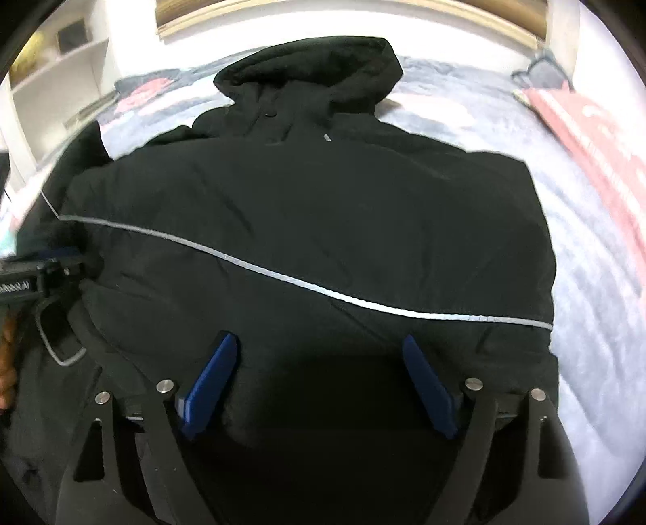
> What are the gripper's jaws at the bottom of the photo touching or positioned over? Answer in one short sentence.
They are at the lower part of a black jacket.
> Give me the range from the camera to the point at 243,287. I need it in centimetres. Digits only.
12.5
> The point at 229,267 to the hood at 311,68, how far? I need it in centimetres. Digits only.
31.3
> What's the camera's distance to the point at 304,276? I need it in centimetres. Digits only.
12.6
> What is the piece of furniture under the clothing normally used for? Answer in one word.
Sleeping
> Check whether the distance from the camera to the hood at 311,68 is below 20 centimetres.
No.
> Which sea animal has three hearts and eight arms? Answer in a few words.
An octopus
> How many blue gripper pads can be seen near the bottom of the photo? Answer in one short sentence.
There are two blue pads.
